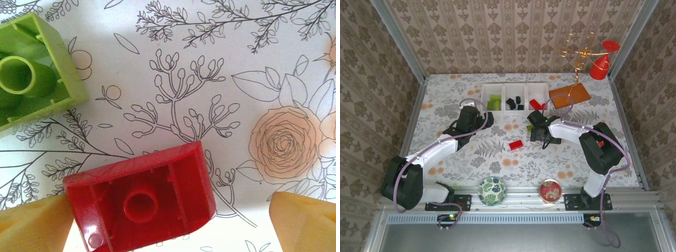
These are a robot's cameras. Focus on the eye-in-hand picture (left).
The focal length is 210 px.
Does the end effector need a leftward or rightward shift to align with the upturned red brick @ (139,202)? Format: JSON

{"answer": "left"}

